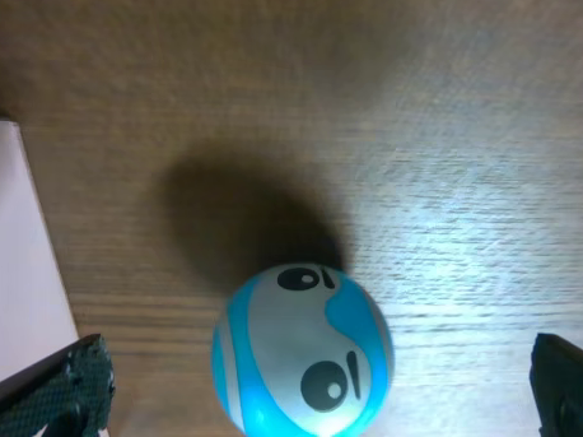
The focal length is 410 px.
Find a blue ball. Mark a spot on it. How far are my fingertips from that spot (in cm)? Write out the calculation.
Where the fingertips would meet: pixel (309, 358), depth ≈ 9.5 cm
Blue ball: pixel (302, 359), depth ≈ 10.9 cm
Ahead = object depth - fingertip depth = 10.9 - 9.5 = 1.4 cm
Right of the fingertips ≈ -0.2 cm
Down from the fingertips ≈ 0.6 cm
Total distance = sqrt(ahead^2 + right^2 + down^2) = sqrt(1.4^2 + (-0.2)^2 + 0.6^2) = 1.5 cm
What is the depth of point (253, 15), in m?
0.109
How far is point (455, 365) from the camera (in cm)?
19.3
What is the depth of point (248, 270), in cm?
15.6
